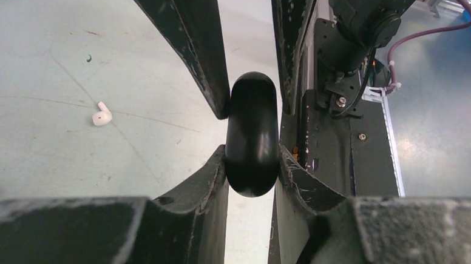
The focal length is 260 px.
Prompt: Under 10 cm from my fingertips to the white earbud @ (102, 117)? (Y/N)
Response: N

